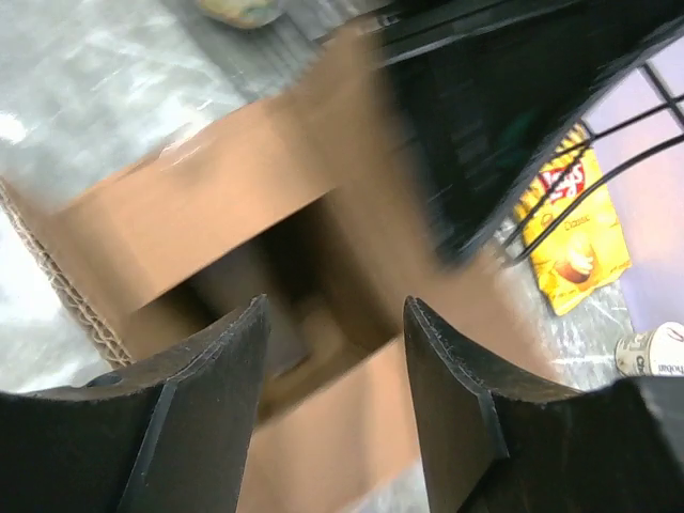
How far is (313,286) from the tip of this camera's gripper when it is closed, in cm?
14.9

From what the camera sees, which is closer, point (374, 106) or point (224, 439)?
point (224, 439)

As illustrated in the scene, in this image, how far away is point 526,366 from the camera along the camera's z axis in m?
0.167

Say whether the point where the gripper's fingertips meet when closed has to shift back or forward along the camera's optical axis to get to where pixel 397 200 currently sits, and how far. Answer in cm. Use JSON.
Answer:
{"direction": "forward", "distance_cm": 2.3}

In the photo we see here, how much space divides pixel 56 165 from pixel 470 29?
0.365m

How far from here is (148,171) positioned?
6.02 inches

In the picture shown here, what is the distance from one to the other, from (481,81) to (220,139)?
0.327ft

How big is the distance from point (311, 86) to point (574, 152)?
0.488m

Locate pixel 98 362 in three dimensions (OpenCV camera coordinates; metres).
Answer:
(-0.203, 0.088, 0.337)

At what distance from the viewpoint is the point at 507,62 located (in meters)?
0.118

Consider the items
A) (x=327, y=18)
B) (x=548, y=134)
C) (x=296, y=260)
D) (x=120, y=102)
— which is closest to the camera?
(x=548, y=134)

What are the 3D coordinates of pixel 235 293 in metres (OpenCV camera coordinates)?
(-0.077, 0.026, 0.282)

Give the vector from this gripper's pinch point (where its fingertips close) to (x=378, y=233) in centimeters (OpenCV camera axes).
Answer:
(1.8, -2.8, 3.7)

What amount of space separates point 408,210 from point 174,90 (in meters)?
0.324

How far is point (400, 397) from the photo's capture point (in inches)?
6.72

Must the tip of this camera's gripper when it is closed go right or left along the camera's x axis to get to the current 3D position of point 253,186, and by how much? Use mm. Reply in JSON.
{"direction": "left", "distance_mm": 34}

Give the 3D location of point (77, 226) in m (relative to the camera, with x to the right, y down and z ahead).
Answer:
(-0.098, -0.010, 0.150)

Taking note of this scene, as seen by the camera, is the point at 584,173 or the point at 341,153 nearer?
the point at 341,153

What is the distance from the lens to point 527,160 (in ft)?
0.423

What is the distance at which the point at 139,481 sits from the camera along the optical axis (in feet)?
0.209

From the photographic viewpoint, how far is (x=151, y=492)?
0.068 meters

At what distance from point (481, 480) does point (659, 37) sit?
10.8 cm

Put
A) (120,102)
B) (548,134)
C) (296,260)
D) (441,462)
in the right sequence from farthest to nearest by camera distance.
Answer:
(120,102) → (296,260) → (548,134) → (441,462)

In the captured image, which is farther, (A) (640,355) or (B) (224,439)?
(A) (640,355)

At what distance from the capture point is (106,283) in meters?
0.153

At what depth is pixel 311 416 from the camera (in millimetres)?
153
